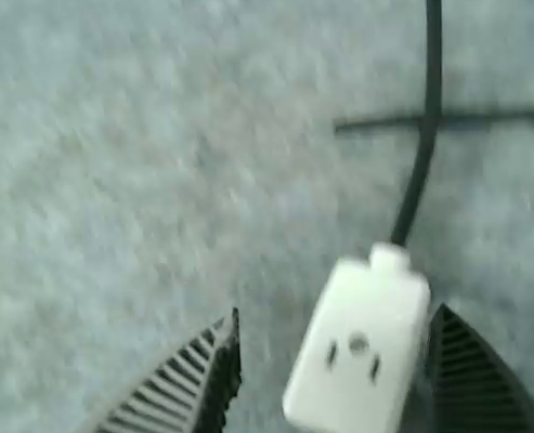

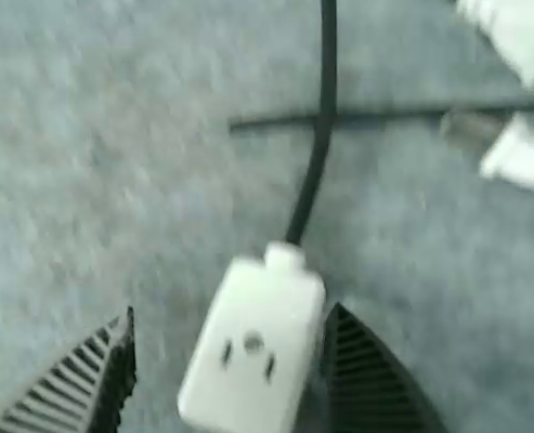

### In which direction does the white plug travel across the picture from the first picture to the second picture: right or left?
left

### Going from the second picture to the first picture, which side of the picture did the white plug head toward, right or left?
right

